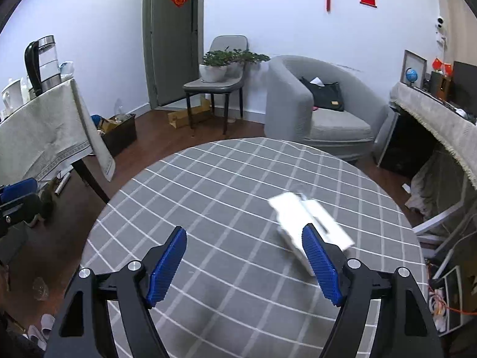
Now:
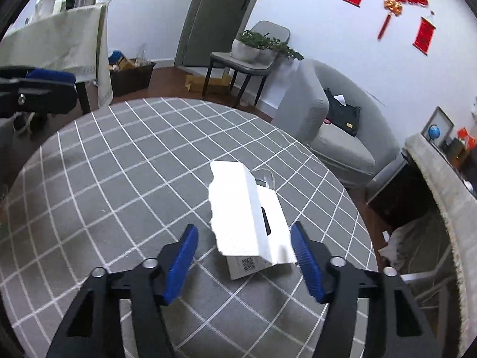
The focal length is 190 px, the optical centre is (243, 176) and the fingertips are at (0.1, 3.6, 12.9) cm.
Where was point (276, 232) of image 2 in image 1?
[333, 231]
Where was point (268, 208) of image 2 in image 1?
[318, 215]
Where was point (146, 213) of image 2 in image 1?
[228, 258]
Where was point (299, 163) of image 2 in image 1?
[316, 165]
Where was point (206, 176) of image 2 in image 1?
[262, 210]
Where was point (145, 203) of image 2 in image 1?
[222, 251]
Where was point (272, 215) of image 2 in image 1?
[324, 219]
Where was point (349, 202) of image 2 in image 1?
[366, 179]
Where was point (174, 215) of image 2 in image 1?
[250, 250]
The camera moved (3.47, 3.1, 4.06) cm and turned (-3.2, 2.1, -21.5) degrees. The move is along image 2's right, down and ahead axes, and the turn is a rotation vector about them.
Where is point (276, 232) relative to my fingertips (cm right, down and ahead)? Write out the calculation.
Same point in image 1: (333, 231)
Lens distortion: too large to triangulate
Estimated depth ≈ 14.3 cm
Right of the camera ≈ 2.5 cm
Down from the camera ≈ 4.4 cm
Offset = (right, down, depth) − fingertips = (2.5, 4.4, 14.3) − (0.1, 3.6, 12.9) = (2.4, 0.8, 1.4) cm
Is that point where the fingertips would close? maybe
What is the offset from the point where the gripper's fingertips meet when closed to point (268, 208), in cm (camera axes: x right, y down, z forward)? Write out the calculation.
Same point in image 1: (318, 215)
Lens distortion: too large to triangulate
Estimated depth ≈ 15.8 cm
Right of the camera = (x − centre x) × depth ÷ focal length = (268 − 243) × 15.8 ÷ 190 = 2.1 cm
Down from the camera = (y − centre y) × depth ÷ focal length = (208 − 176) × 15.8 ÷ 190 = 2.7 cm
Offset = (right, down, depth) − fingertips = (2.1, 2.7, 15.8) − (0.1, 3.6, 12.9) = (2.0, -0.9, 2.9) cm
Is that point where the fingertips would close? no
